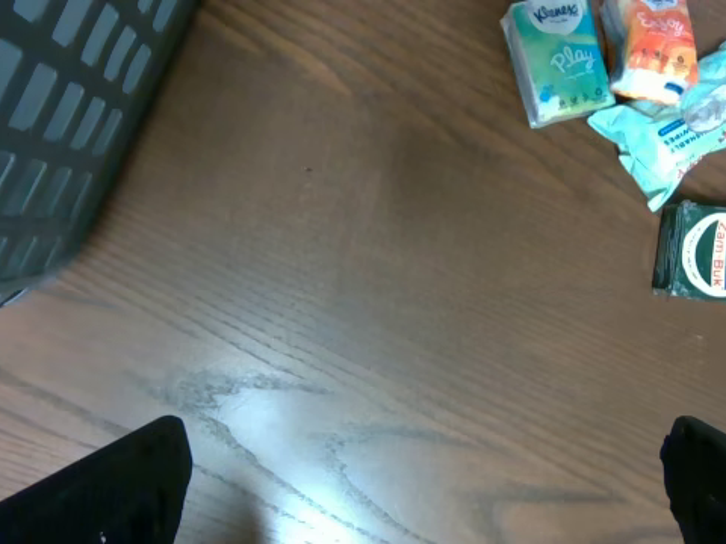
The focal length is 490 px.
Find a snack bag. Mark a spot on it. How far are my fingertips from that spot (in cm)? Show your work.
Where the fingertips would meet: pixel (417, 446), depth ≈ 9.5 cm
Snack bag: pixel (646, 23), depth ≈ 29.0 cm
Forward = object depth - fingertip depth = 29.0 - 9.5 = 19.5 cm
Right of the fingertips ≈ 13.4 cm
Down from the fingertips ≈ -18.3 cm
Total distance = √(forward² + right² + down²) = √(19.5² + 13.4² + (-18.3)²) = 29.9 cm
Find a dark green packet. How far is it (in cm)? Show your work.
Location: (710, 239)
Edges: (703, 300), (715, 207)
Apparent size = √((715 - 703)² + (300 - 207)²) = 94 px
Real size ≈ 6.2 cm
Depth = focal length · real size / apparent size = 490 · 6.2 / 94 = 32.3 cm
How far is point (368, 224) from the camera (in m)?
0.318
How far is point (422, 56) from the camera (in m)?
0.318
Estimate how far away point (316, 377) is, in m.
0.317
